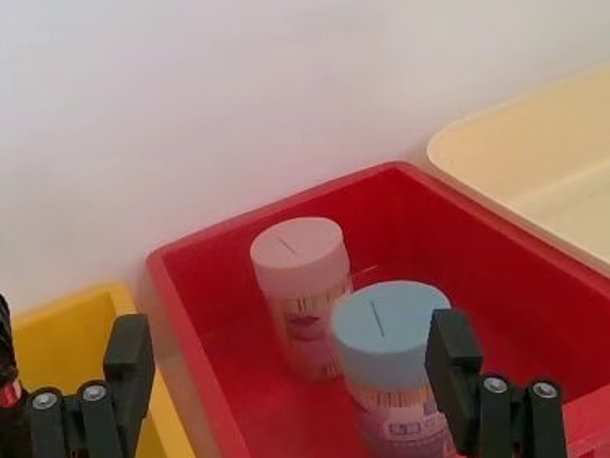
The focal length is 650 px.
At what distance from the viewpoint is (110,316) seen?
37.4cm

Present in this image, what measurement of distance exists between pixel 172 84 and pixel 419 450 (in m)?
0.241

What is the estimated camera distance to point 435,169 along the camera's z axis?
42.0cm

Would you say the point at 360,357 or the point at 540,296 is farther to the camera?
the point at 540,296

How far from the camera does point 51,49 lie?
336 mm

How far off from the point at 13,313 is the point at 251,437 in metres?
0.154

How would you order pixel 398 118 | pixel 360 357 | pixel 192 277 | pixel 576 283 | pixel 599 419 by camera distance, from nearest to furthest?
pixel 599 419 → pixel 360 357 → pixel 576 283 → pixel 192 277 → pixel 398 118

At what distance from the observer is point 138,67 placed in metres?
0.362

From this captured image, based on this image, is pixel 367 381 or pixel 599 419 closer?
pixel 599 419

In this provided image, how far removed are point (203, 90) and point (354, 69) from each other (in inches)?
4.20

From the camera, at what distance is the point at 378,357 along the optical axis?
0.838 feet

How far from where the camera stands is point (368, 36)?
43.2cm

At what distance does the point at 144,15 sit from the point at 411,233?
21.7 cm

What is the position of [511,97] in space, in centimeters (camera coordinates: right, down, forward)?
(15.8, -10.0, 51.0)

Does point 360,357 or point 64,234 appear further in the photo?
point 64,234

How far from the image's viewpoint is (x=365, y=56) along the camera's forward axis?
43.6cm

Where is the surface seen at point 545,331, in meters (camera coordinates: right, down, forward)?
(0.122, 0.052, 0.330)

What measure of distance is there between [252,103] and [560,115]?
0.250 meters

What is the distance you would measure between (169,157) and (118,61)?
62 millimetres

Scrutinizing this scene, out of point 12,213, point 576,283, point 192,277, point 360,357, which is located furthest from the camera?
point 192,277

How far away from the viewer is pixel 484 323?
0.381 m

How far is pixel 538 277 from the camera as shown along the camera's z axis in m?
0.324

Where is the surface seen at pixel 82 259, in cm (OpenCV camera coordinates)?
(-13.1, 1.8, 37.3)
